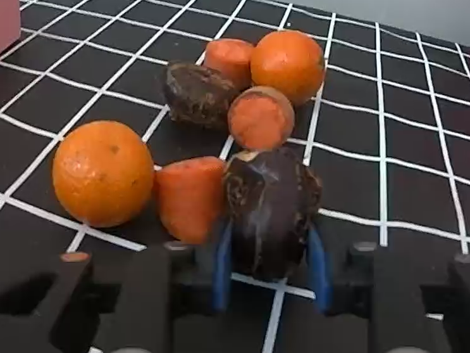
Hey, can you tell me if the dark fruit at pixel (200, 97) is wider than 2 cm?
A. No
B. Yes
B
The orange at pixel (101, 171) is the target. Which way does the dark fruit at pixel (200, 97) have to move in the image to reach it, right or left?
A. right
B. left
B
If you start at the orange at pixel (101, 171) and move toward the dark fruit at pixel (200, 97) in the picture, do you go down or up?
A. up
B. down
A
